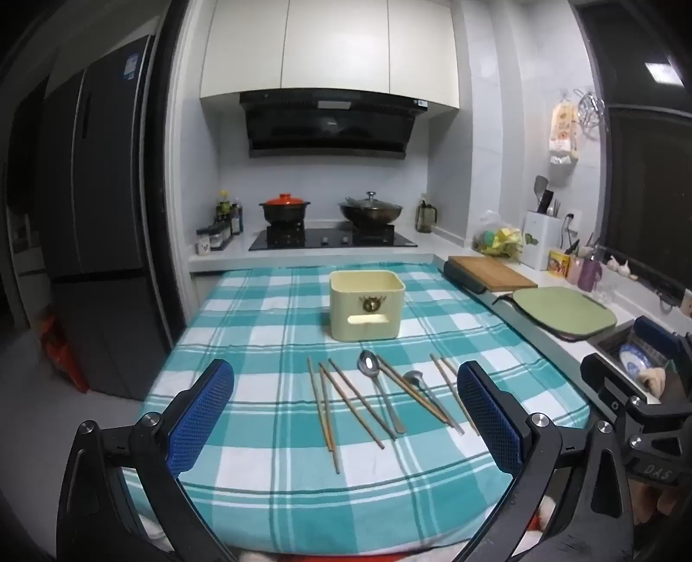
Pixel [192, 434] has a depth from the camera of 69 mm.
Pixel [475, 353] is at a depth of 538 mm.
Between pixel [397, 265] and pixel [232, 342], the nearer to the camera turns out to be pixel [232, 342].
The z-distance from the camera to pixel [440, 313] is 719 mm.
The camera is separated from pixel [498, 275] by 786 mm.
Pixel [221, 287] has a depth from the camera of 848 mm.
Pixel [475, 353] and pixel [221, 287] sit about 795 mm from each other.
